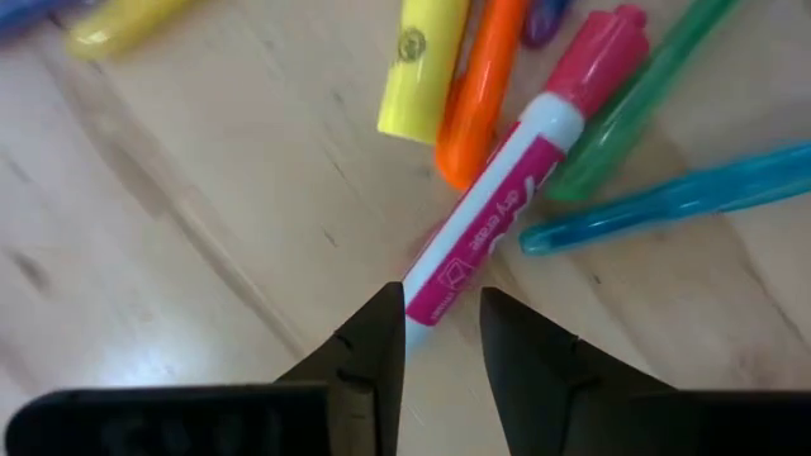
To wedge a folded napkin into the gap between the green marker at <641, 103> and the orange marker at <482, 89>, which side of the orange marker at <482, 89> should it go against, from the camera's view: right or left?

right

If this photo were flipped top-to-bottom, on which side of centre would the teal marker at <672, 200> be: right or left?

right

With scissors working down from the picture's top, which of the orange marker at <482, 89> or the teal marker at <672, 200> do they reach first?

the orange marker

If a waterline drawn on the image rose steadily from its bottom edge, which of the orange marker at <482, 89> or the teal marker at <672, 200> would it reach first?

the teal marker

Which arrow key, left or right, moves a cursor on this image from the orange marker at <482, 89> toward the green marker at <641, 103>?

right

